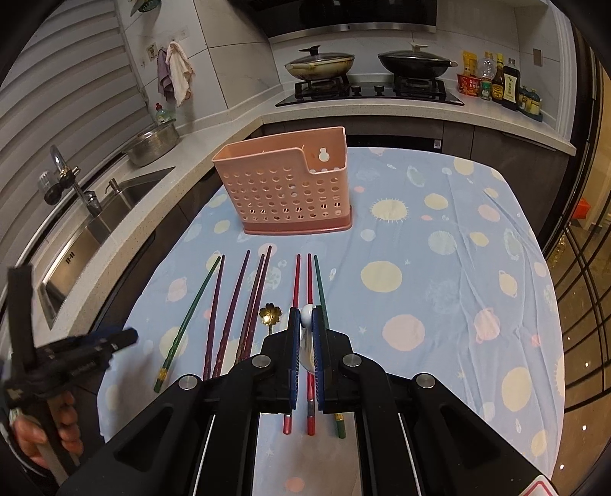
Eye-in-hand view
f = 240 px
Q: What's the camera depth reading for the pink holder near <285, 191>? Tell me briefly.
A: Maybe 31.7 centimeters.
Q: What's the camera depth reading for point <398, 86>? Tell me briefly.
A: Maybe 77.1 centimeters.
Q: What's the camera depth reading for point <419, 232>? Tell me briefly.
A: Maybe 33.0 centimeters.
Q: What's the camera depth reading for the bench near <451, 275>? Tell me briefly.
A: Maybe 27.2 centimeters.
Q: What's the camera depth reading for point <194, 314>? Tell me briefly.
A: Maybe 30.7 centimeters.
